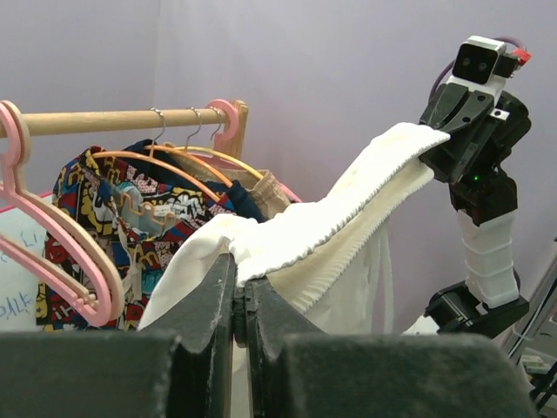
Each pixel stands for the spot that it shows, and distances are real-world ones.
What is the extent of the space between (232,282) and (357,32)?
0.822m

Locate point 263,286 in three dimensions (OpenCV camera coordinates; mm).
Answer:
(-4, 22, 105)

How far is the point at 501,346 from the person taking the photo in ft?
2.780

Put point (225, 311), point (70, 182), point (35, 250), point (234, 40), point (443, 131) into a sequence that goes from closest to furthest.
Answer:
point (225, 311)
point (443, 131)
point (70, 182)
point (35, 250)
point (234, 40)

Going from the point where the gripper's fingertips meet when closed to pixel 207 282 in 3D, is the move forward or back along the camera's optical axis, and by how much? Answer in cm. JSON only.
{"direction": "back", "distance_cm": 4.4}

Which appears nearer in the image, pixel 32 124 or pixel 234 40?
pixel 32 124

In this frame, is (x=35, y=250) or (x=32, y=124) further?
(x=35, y=250)

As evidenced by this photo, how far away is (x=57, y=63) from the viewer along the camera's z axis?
0.788 meters

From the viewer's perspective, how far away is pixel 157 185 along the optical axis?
66.7 centimetres

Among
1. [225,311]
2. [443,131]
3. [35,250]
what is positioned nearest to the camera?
[225,311]

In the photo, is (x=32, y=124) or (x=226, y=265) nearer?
(x=226, y=265)

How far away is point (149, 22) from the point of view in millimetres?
962

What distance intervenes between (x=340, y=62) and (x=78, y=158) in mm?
579

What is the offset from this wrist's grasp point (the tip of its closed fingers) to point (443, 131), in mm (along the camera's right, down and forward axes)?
(189, -102, 266)

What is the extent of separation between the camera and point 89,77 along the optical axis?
867 mm

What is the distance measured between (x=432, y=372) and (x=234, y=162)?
668 mm

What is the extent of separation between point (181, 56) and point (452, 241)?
2.656ft

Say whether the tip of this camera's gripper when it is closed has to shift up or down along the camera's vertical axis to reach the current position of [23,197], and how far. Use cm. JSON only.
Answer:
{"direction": "up", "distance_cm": 3.4}

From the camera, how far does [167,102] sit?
3.439ft

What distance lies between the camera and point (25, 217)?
0.816m

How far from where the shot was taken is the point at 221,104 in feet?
2.267

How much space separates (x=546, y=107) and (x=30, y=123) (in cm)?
84.5

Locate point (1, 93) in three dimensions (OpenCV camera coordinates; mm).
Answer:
(-565, -236, 712)

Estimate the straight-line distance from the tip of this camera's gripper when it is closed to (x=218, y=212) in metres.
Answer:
0.460

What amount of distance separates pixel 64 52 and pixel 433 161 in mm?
800

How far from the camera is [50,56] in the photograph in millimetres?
771

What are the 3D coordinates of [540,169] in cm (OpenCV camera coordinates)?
(49.7, -7.5, 75.8)
